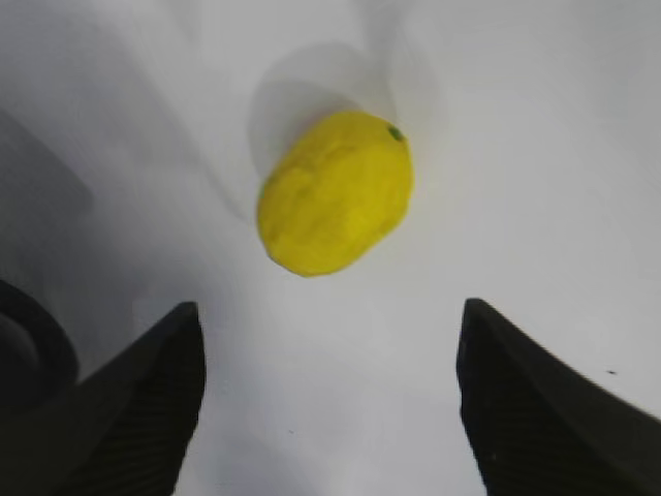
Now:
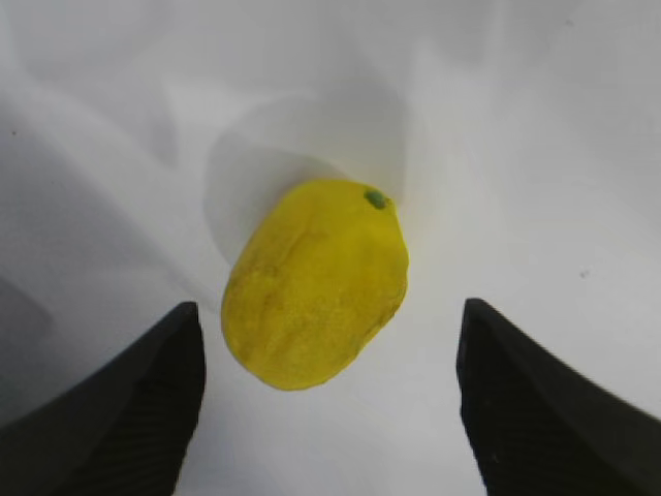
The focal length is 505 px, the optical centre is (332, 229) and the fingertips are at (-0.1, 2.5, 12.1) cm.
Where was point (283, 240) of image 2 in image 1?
[319, 148]
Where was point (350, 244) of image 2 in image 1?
[373, 159]
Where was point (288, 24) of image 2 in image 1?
out of view
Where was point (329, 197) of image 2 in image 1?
[360, 123]
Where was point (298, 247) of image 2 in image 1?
[332, 154]
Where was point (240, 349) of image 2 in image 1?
[270, 231]
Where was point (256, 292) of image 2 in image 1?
[292, 187]
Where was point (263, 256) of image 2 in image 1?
[303, 158]
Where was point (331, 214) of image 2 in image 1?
[360, 134]
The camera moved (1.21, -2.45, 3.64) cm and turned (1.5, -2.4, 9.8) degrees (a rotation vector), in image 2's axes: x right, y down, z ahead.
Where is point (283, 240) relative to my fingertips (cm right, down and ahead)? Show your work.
Match in image 1: (319, 148)
Lens distortion: small
With the camera's turn undone = (319, 148) rotated by (-1.5, 2.4, -9.8) degrees = (328, 163)
Shift in y = 163 - 240 = -77 px
Pixels from centre = 163 - 229 = -66 px
Depth = (focal length * move down - pixels from centre * move ahead) / shift = (505 * (-2.45) - (-66) * 3.64) / (-77) = (-1237.25 - (-240.24)) / (-77) = -997.01 / (-77) = 12.9 cm
Right of the camera = (x - centre x) * depth / focal length = (283 - 332) * 12.9 / 505 = -1.3 cm
Down from the camera = (y - centre y) * depth / focal length = (240 - 229) * 12.9 / 505 = 0.3 cm
Offset = (right, down, depth) - fingertips = (-1.3, 0.3, 12.9) - (-0.1, 2.5, 12.1) = (-1.2, -2.2, 0.8) cm
Between the fingers? no
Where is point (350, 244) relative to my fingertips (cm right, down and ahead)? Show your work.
Match in image 1: (373, 159)
Lens distortion: small
With the camera's turn undone = (373, 159) rotated by (-1.5, 2.4, -9.8) degrees = (383, 164)
Shift in y = 164 - 244 = -80 px
Pixels from centre = 164 - 229 = -65 px
Depth = (focal length * move down - pixels from centre * move ahead) / shift = (505 * (-2.45) - (-65) * 3.64) / (-80) = (-1237.25 - (-236.6)) / (-80) = -1000.65 / (-80) = 12.5 cm
Right of the camera = (x - centre x) * depth / focal length = (350 - 332) * 12.5 / 505 = 0.4 cm
Down from the camera = (y - centre y) * depth / focal length = (244 - 229) * 12.5 / 505 = 0.4 cm
Offset = (right, down, depth) - fingertips = (0.4, 0.4, 12.5) - (-0.1, 2.5, 12.1) = (0.5, -2.1, 0.4) cm
Between the fingers? no
